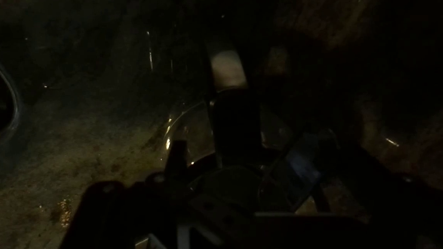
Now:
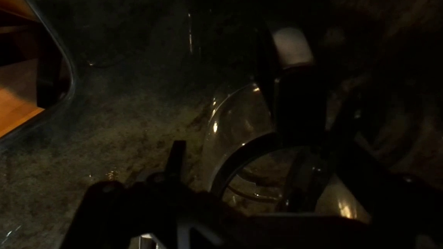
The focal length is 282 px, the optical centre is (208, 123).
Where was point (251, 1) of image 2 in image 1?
[197, 23]
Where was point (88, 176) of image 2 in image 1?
[38, 206]
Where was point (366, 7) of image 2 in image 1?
[305, 27]
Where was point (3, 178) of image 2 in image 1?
out of view
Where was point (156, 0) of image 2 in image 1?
[101, 23]
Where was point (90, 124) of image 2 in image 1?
[38, 152]
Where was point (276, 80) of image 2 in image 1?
[211, 103]
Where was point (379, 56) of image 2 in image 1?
[320, 72]
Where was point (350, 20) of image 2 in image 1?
[291, 39]
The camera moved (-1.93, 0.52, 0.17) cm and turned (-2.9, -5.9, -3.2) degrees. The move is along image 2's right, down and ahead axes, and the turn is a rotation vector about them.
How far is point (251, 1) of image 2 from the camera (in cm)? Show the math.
Match in image 1: (197, 23)
Lens distortion: small
With the camera's turn undone = (197, 23) rotated by (2.9, 5.9, 3.2) degrees = (232, 7)
Shift in x = 232 − 251 = -19 px
Pixels from centre = 232 − 208 = 24 px
Depth = (focal length × move right − pixels from centre × move ahead) / shift = (282 × (-1.93) − 24 × 0.17) / (-19) = (-544.26 − 4.08) / (-19) = -548.34 / (-19) = 28.9 cm
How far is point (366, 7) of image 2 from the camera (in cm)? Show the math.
Match in image 1: (305, 27)
Lens distortion: small
With the camera's turn undone = (305, 27) rotated by (2.9, 5.9, 3.2) degrees = (347, 13)
Shift in x = 347 − 366 = -19 px
Pixels from centre = 347 − 208 = 139 px
Depth = (focal length × move right − pixels from centre × move ahead) / shift = (282 × (-1.93) − 139 × 0.17) / (-19) = (-544.26 − 23.63) / (-19) = -567.89 / (-19) = 29.9 cm
